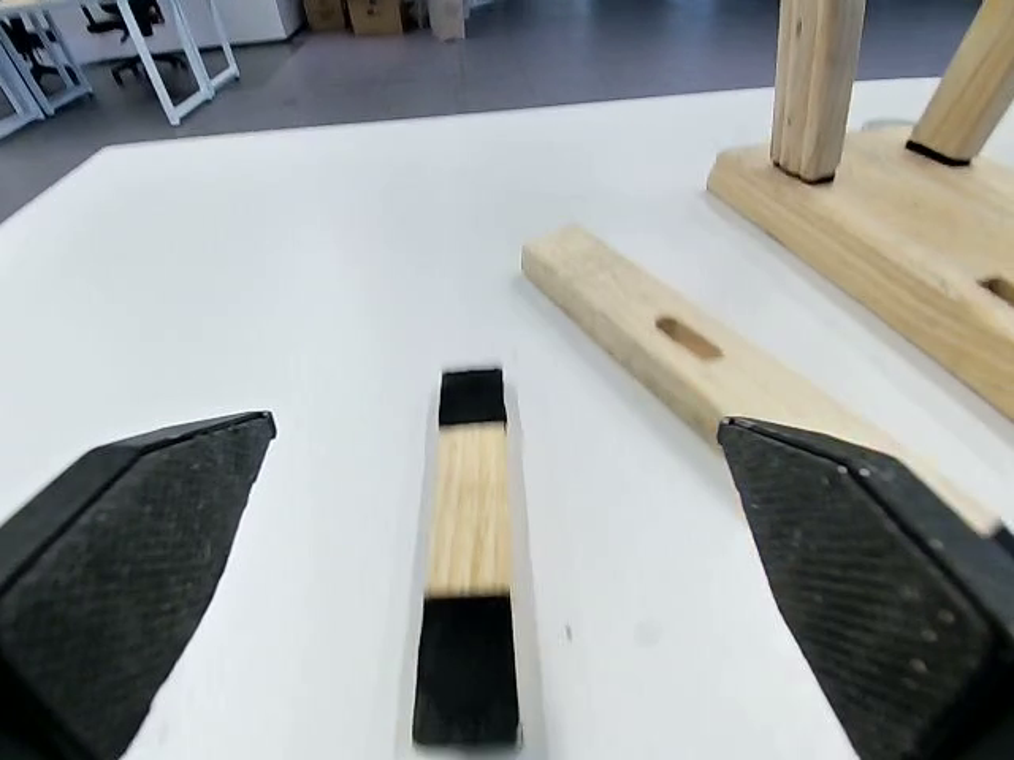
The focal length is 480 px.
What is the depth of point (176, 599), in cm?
6.7
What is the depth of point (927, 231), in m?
0.219
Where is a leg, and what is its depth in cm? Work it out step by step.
Pixel: (818, 30)
Edges: (777, 86), (850, 92)
Size in the image = √((850 − 777)² + (92 − 86)²) = 73 px
Real size ≈ 3.5 cm
Depth = focal length × real size / size in the image = 480 × 3.5 / 73 = 23.0 cm
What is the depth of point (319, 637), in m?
0.137
